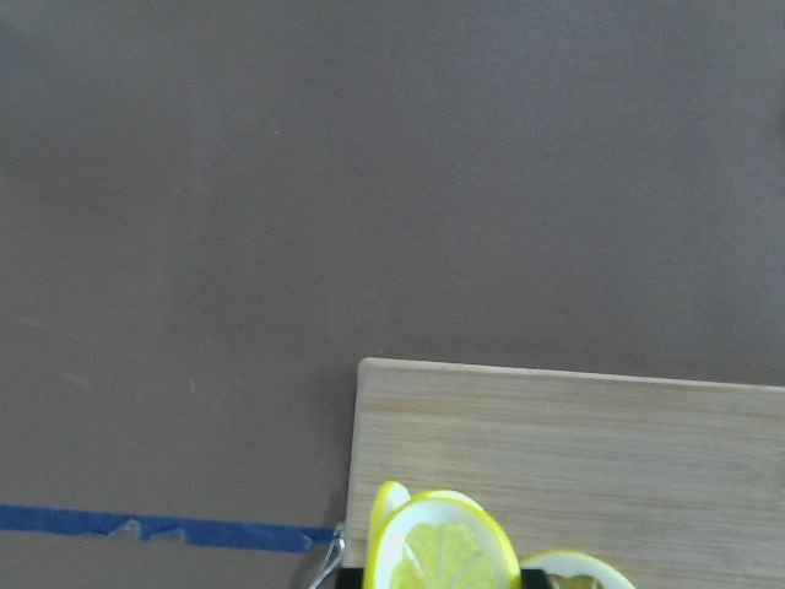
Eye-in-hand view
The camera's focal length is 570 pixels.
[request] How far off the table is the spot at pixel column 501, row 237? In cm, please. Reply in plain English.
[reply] The spot at pixel column 501, row 237 is 0.0 centimeters above the table.
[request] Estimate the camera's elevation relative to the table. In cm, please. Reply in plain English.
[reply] The lens's height over the table is 23.4 centimeters.
